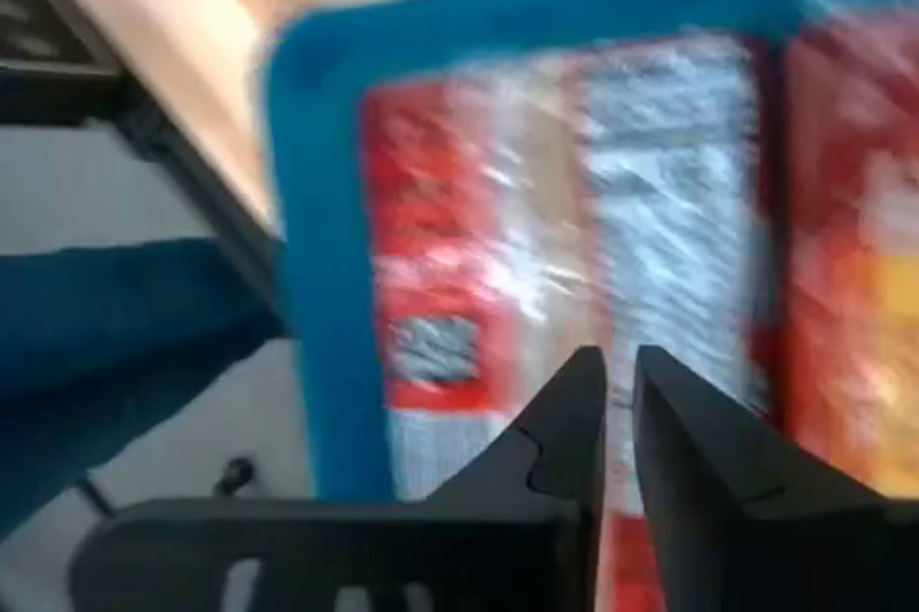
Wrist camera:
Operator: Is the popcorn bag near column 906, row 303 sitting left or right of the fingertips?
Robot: right
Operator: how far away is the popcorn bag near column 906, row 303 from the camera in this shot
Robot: 13.3 centimeters
